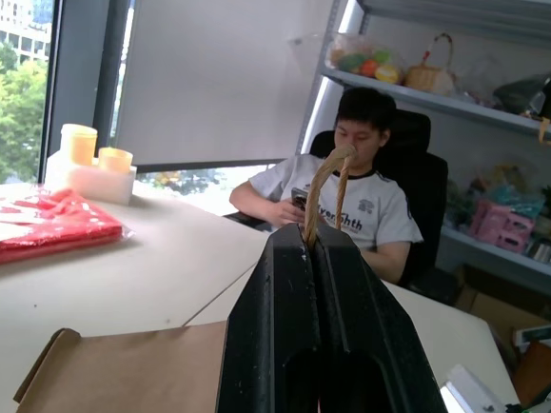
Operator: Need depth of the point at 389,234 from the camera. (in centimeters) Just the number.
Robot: 117.5
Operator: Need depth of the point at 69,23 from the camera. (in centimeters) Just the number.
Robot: 98.7
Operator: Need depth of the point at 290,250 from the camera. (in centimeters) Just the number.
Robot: 7.7
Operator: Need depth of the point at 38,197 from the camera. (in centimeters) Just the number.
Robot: 56.2
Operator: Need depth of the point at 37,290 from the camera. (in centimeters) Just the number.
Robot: 40.1
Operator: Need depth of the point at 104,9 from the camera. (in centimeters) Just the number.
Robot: 95.1
